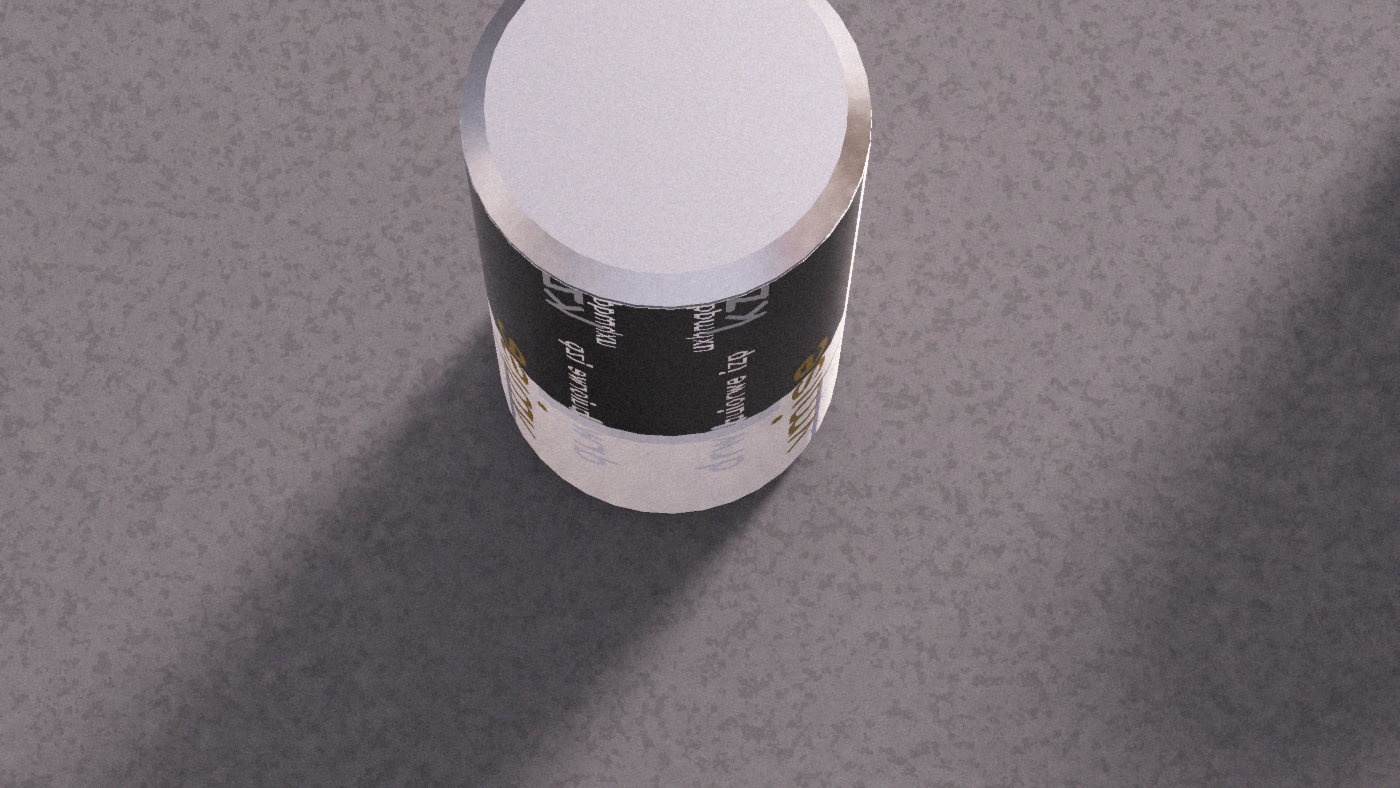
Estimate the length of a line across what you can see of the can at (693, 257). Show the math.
True size ≈ 6.2 cm
Endpoints: (481, 257), (853, 257)
Size in the image = 853 − 481 = 372 px
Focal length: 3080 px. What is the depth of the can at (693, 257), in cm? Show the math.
Depth = focal length × true size / size in the image = 3080 × 6.2 / 372 = 51.3 cm
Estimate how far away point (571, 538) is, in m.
0.593
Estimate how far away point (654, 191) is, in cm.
48.5
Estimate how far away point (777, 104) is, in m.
0.490
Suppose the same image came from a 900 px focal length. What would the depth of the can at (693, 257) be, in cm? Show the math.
Depth = focal length × true size / size in the image = 900 × 6.2 / 372 = 15.0 cm
